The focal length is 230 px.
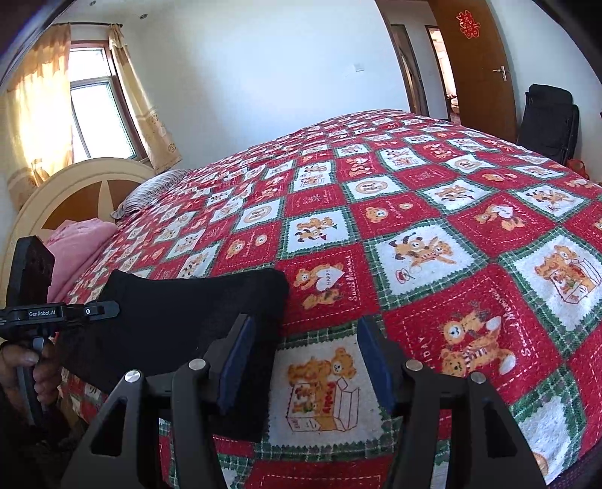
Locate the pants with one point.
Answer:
(188, 312)

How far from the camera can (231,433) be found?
0.358ft

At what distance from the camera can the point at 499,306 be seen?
0.332 feet

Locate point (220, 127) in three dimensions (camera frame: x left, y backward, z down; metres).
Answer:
(0.873, -2.043, -1.387)

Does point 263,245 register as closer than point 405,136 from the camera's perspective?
Yes

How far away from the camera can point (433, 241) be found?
0.187 meters

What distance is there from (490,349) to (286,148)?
3.088 ft

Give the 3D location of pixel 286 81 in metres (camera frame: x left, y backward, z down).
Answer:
(0.170, -1.783, -1.748)

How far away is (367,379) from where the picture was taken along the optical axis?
0.121 meters

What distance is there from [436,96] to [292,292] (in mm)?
4564

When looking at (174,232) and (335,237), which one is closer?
(335,237)

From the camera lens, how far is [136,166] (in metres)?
1.368

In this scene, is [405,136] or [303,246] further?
[405,136]

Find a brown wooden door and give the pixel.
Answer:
(478,68)

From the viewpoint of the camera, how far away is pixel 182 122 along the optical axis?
194.3 cm

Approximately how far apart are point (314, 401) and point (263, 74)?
252.7cm

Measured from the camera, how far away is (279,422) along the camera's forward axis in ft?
0.393

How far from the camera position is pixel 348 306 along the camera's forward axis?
0.565 ft

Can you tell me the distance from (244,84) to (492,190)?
2.439 metres
